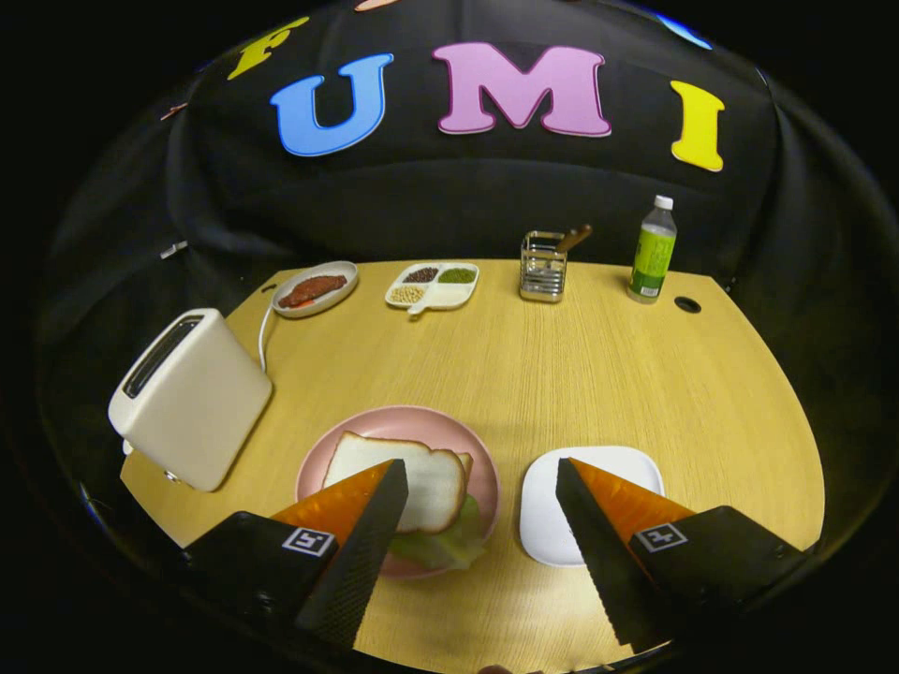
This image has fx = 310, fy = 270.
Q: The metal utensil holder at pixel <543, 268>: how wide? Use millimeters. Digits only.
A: 74
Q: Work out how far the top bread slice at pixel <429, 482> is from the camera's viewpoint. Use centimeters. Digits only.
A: 24.7
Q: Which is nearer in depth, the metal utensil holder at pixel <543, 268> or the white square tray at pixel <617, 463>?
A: white square tray
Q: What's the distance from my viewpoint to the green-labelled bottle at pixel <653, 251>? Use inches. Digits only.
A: 16.6
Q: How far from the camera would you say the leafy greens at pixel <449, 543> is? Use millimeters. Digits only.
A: 209
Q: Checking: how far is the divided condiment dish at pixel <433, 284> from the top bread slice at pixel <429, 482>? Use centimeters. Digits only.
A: 40.3
